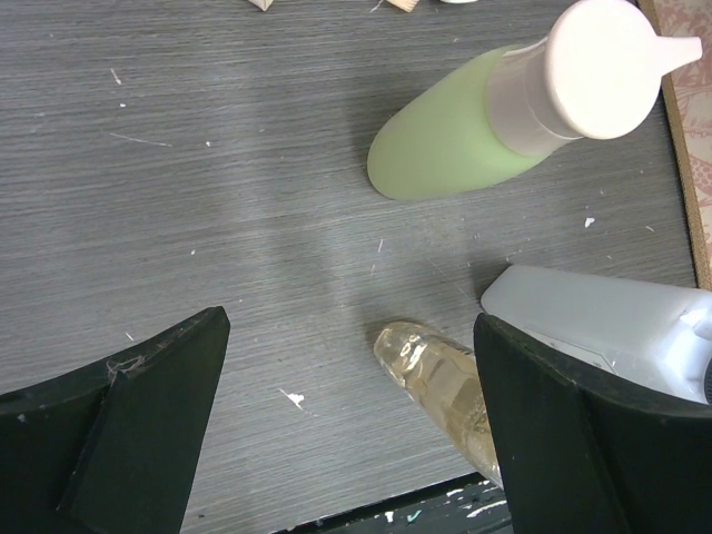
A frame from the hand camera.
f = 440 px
Q1. Judging by depth only, is pixel <90, 58> nearer to the viewer than pixel <288, 418>? Return JSON.
A1. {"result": true}

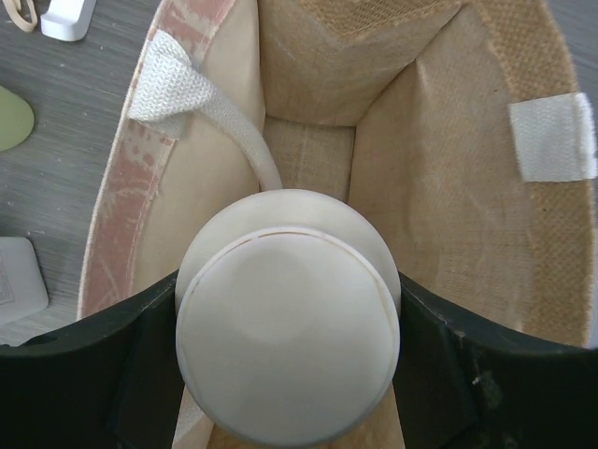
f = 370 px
Q2. Judging by depth only, is pixel <233, 351> nearer to the viewer than pixel <434, 106>? Return JSON.
A2. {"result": true}

